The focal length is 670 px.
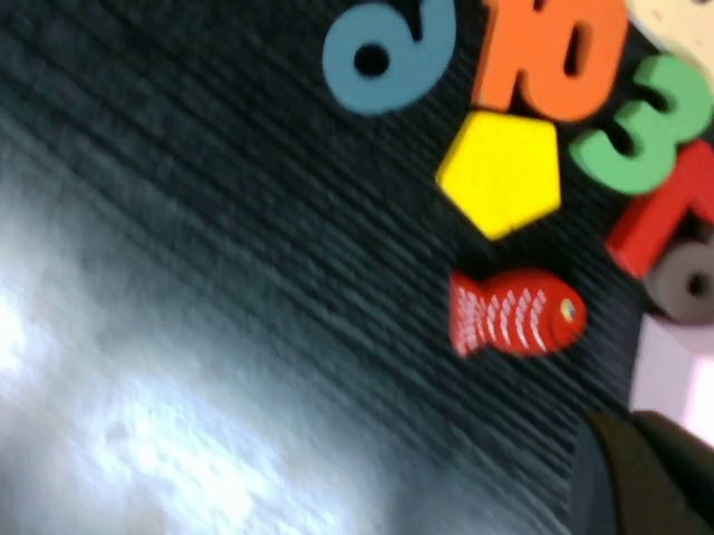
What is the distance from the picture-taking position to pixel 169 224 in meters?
0.215

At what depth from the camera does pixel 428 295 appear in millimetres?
225

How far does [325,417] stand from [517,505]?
0.256 ft

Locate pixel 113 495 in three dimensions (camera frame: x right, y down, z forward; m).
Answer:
(-0.083, 0.078, 0.240)

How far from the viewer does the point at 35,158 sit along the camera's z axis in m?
0.208

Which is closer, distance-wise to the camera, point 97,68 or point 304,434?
point 97,68

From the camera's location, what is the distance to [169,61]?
0.202 m

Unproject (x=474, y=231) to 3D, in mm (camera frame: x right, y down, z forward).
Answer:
(41, -14, 217)

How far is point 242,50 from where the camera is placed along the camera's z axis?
0.659 feet

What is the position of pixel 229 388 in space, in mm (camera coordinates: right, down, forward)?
(-41, 39, 231)

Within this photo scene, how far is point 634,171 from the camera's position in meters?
0.208

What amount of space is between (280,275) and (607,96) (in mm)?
116

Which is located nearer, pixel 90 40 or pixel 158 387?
pixel 90 40

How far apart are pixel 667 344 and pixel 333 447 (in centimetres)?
11.4

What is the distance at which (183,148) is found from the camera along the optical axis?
0.211m

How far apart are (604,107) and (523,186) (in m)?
0.035

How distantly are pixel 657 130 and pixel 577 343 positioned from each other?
73mm

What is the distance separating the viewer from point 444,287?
0.223 metres

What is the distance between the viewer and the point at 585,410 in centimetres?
23.8

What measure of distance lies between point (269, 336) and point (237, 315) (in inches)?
0.50
